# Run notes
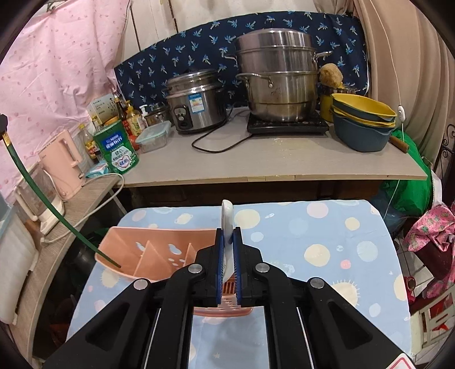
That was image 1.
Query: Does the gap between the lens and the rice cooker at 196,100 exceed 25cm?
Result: yes
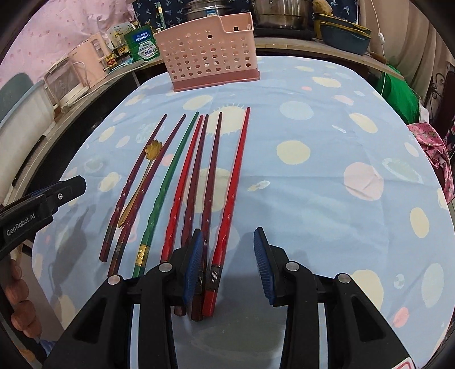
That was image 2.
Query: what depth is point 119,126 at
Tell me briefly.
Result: Somewhere near 29.3cm.
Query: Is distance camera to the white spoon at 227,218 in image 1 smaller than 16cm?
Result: yes
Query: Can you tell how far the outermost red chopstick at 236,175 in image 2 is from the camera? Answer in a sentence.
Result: The camera is 16.5cm from the outermost red chopstick at 236,175 in image 2.
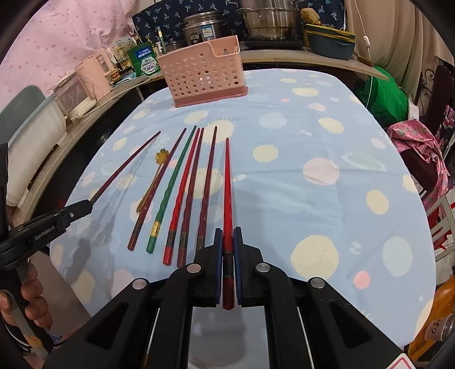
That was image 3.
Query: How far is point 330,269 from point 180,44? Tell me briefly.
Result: 129.6cm or so.
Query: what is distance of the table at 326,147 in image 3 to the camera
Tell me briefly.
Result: Roughly 21.8cm.
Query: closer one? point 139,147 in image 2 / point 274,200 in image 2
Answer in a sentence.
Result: Point 274,200 in image 2 is closest.
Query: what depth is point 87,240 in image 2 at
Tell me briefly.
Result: 15.4cm, roughly.
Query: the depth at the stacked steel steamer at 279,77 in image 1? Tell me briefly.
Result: Approximately 42.8cm.
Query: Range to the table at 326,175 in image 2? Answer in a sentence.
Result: That's 14.6cm.
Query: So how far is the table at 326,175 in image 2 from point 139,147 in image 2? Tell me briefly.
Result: About 24.1cm.
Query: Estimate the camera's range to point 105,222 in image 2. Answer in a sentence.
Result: It's roughly 16.4cm from the lens.
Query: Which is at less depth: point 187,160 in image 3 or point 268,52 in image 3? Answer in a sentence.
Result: That's point 187,160 in image 3.
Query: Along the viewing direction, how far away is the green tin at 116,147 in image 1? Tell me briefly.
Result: 52.0cm or so.
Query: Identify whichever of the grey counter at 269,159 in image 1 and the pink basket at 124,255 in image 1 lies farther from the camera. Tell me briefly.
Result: Looks like the grey counter.
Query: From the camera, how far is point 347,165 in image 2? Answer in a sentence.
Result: The depth is 14.7cm.
